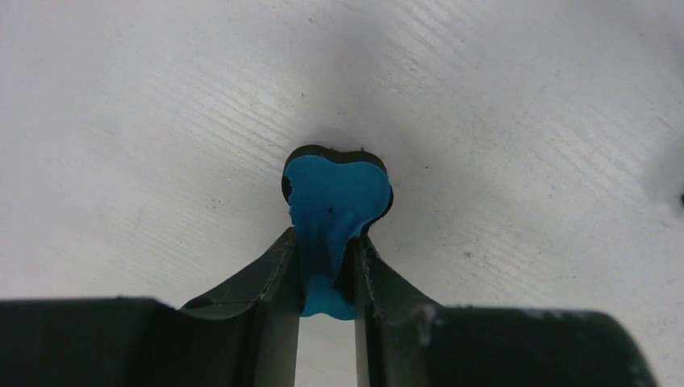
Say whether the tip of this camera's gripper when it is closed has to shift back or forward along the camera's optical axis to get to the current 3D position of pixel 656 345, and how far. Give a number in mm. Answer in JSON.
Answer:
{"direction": "forward", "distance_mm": 27}

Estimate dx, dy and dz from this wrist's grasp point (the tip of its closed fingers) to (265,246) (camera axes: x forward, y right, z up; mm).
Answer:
(10, -29, -5)

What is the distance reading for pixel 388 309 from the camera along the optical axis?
0.229 ft

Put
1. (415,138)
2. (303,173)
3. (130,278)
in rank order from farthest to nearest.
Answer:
(130,278), (415,138), (303,173)

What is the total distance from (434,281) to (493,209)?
0.04 m

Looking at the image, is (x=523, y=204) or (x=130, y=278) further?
(x=130, y=278)

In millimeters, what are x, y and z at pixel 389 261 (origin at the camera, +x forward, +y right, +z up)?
(160, 23, -29)

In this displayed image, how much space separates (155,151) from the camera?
0.14 metres

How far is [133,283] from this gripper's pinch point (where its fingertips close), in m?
0.10

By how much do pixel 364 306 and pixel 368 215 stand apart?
0.142 feet

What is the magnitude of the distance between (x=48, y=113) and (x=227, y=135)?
2.82 inches

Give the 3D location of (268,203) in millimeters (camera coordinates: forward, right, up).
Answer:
(150, -31, -2)

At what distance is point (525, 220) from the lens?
0.486 feet

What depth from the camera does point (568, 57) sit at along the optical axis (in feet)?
0.39

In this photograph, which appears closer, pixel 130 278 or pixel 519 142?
pixel 519 142

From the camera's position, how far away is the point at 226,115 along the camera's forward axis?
13.4cm

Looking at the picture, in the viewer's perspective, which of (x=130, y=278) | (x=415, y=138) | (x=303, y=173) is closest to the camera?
(x=303, y=173)

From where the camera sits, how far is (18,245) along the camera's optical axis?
0.17m

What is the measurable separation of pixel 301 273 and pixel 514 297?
10.9 centimetres

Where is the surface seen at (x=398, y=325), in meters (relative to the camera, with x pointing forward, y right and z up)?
(0.043, 0.007, -0.016)

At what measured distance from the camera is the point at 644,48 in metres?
0.12

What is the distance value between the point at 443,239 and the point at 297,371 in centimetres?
11.4

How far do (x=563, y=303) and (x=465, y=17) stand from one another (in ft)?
0.46

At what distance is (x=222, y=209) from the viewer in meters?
0.15

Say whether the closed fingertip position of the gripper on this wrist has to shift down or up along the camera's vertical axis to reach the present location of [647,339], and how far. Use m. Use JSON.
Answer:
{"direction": "down", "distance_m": 0.055}

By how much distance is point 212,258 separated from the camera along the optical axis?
164mm

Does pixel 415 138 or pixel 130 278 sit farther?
pixel 130 278
